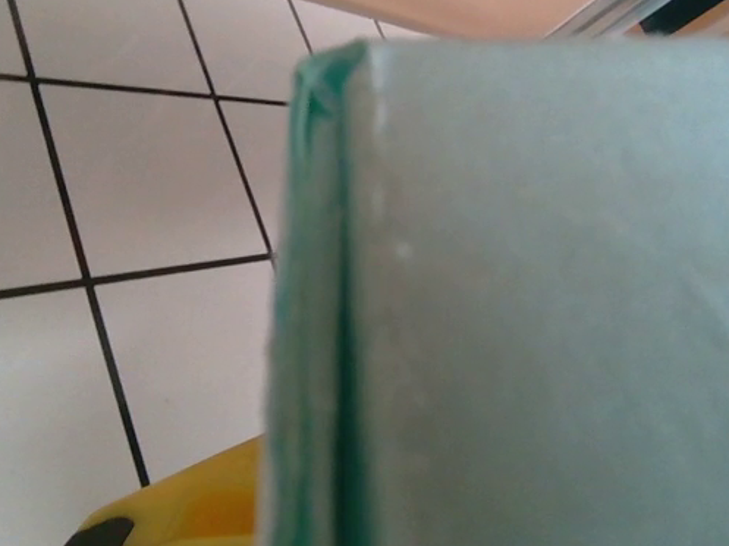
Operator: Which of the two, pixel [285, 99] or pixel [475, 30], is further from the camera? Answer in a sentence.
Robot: Pixel [475, 30] is further away.
